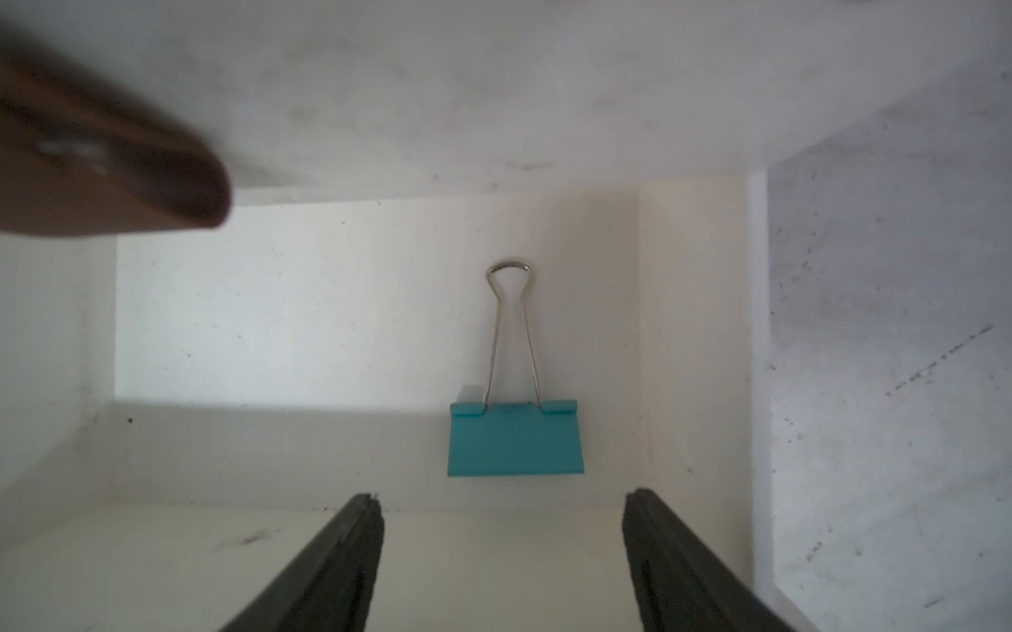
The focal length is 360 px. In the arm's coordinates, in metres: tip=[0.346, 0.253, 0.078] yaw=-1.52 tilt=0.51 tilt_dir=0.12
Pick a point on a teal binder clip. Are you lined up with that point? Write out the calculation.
Teal binder clip: at (507, 440)
Where the gripper would land: (505, 456)
Error right in the picture ~ 0.001 m
Error up in the picture ~ 0.005 m
Picture right, in the arm's axes = (cos(yaw), sin(yaw)) = (cos(-1.52), sin(-1.52)) = (0.051, -0.999)
Picture up, in the arm's axes = (-sin(yaw), cos(yaw)) = (0.999, 0.051)
Move = error right * picture right + error up * picture up = 0.001 * (0.051, -0.999) + 0.005 * (0.999, 0.051) = (0.005, -0.001) m
New position = tip + move = (0.346, 0.253) + (0.005, -0.001) = (0.351, 0.252) m
Distance to move = sqrt(0.005**2 + (-0.001)**2) = 0.005 m
Lined up (within 0.02 m)? 0.005 < 0.02, so yes
